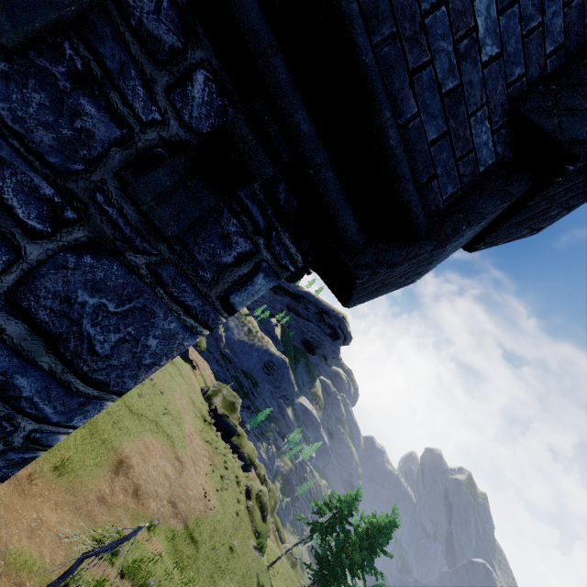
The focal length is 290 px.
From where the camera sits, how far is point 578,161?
1.67 meters

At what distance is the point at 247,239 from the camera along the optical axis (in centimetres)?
203

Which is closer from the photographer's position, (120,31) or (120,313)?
(120,31)

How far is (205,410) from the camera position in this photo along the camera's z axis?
156 ft

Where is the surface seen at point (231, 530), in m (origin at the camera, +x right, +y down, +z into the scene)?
(-5.81, 22.27, 27.56)

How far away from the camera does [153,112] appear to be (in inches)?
62.9

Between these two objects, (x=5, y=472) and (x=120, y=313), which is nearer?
(x=120, y=313)

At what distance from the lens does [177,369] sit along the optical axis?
5116 cm

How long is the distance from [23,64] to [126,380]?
1.88m

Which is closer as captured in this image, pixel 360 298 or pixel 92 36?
pixel 92 36

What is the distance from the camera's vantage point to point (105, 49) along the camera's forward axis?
56.8 inches

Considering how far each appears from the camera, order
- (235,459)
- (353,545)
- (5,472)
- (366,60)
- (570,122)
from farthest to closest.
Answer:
(235,459) → (353,545) → (5,472) → (570,122) → (366,60)

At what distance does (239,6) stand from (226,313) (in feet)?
5.68

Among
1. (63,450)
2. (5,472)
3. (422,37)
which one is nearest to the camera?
(422,37)

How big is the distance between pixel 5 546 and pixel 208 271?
1634 centimetres

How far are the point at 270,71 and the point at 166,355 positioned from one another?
193cm

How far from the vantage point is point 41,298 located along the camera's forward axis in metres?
1.73

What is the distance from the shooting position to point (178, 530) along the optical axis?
22.1m

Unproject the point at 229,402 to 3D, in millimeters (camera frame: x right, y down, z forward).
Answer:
(-11932, 20344, 54938)

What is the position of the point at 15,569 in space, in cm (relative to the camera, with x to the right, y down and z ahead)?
(-1008, 998, 1063)

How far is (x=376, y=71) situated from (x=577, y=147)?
1.26 meters

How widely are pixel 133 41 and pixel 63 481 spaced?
21.0m

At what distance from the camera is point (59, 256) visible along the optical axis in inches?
66.4
